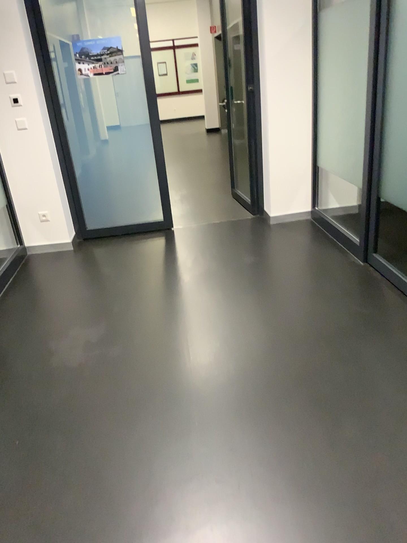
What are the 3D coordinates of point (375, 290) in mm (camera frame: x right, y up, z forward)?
(1132, -164, 2949)

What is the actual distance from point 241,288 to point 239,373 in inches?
36.9

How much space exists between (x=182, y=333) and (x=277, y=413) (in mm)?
857

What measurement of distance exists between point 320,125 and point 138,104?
5.47ft

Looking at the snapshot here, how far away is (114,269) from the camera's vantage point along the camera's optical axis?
11.9 ft

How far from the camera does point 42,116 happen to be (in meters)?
3.77

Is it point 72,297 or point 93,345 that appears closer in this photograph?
point 93,345

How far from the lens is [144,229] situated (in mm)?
4449

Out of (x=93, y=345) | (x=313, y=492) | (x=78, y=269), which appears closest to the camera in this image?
(x=313, y=492)

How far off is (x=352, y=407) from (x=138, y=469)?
3.11ft

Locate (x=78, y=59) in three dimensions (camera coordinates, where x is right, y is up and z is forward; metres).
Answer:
(-1.06, 1.77, 3.86)

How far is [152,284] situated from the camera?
3.31 metres

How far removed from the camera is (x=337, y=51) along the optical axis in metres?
3.60

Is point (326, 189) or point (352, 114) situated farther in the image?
point (326, 189)

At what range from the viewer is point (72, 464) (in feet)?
5.97

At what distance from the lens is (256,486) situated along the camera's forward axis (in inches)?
64.9

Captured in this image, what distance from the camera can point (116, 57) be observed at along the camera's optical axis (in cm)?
389

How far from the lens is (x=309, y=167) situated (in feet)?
13.8

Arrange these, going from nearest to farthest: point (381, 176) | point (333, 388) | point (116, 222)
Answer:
1. point (333, 388)
2. point (381, 176)
3. point (116, 222)

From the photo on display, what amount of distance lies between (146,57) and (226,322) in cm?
255

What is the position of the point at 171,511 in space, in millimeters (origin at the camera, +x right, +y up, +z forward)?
(-109, -867, 1589)

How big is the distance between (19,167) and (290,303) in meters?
2.62
